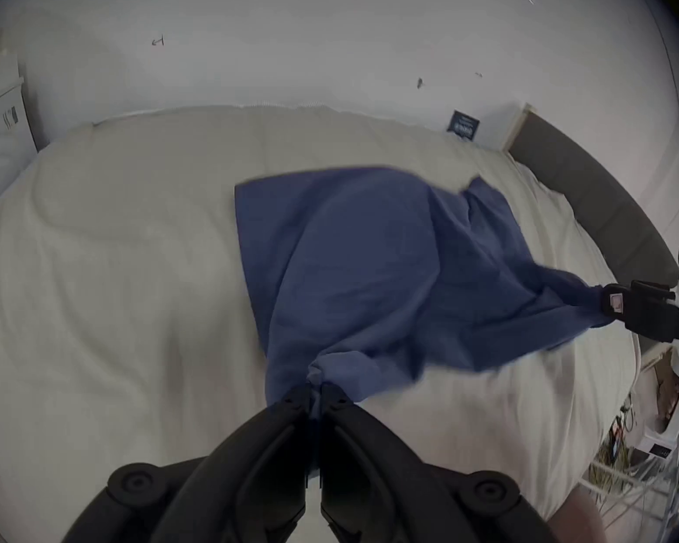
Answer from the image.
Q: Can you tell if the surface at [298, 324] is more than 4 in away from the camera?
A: yes
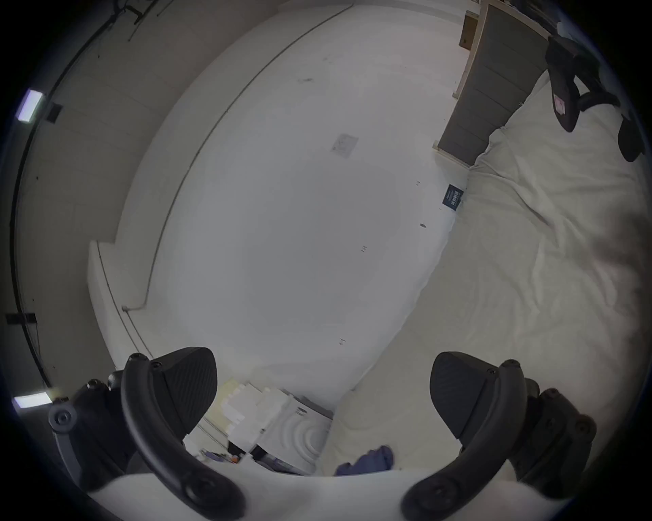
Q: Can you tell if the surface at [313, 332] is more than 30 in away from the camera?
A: yes
